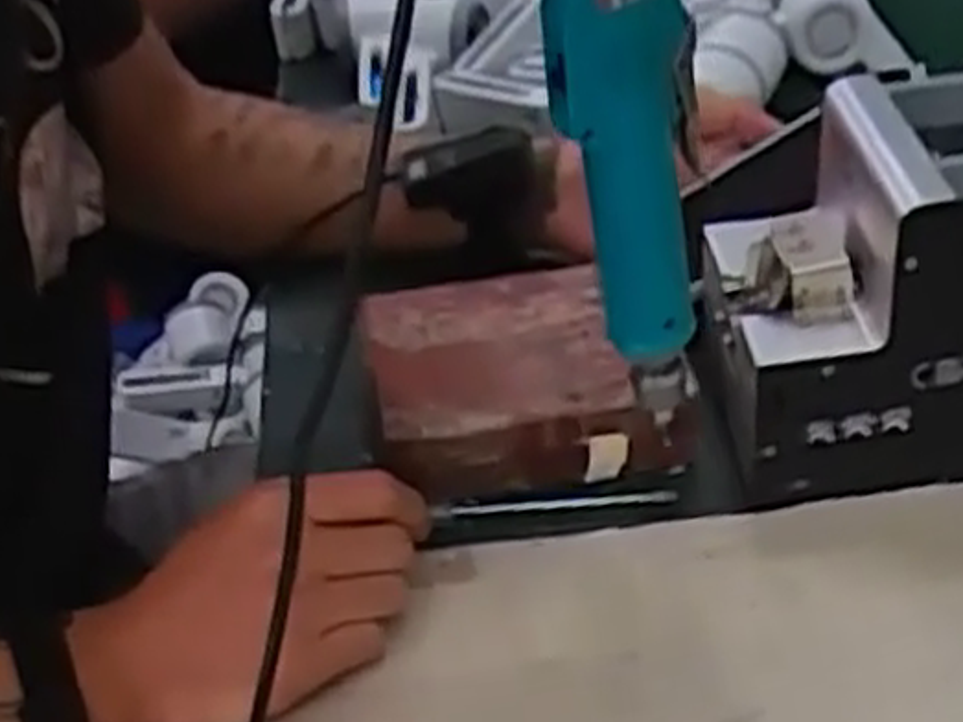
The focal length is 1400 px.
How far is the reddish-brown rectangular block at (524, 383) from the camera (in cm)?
69.4
